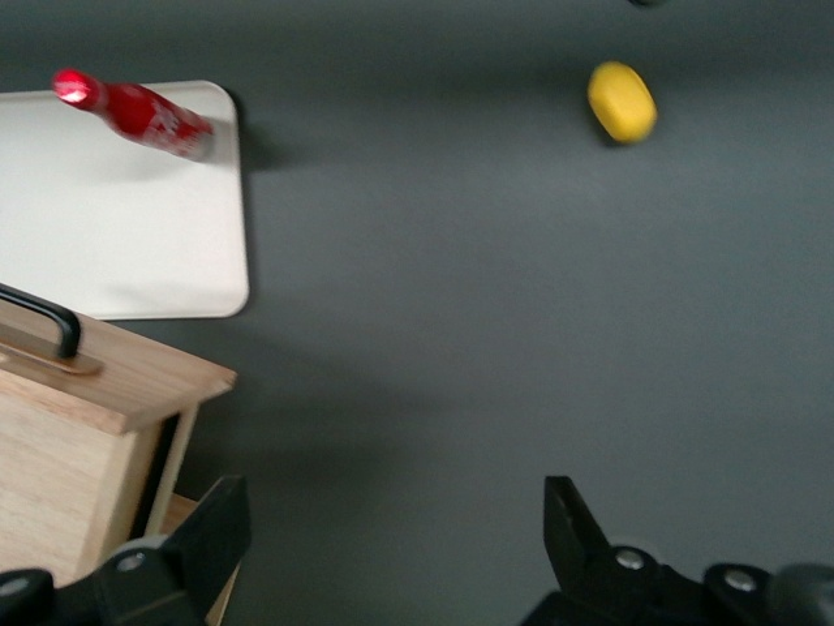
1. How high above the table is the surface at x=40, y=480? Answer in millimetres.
273 millimeters
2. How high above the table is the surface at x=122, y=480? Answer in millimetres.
305 millimeters
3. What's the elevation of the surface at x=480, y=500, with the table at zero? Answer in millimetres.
0 millimeters
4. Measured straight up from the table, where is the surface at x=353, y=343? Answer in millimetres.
0 millimeters
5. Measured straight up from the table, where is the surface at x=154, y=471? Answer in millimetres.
277 millimeters
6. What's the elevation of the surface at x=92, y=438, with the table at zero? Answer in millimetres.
279 millimeters
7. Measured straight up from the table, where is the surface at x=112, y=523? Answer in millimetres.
301 millimeters
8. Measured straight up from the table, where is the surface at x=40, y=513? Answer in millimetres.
272 millimeters
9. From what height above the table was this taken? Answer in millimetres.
585 millimeters
